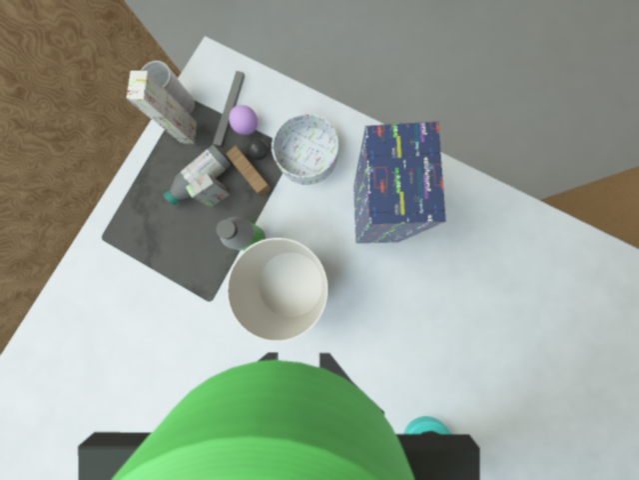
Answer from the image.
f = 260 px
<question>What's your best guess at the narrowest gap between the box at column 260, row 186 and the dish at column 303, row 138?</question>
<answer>about 4 centimetres</answer>
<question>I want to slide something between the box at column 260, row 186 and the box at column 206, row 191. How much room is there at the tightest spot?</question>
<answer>about 5 centimetres</answer>
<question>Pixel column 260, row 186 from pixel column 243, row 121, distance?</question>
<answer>about 13 centimetres</answer>
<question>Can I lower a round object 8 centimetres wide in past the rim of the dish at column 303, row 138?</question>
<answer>yes</answer>
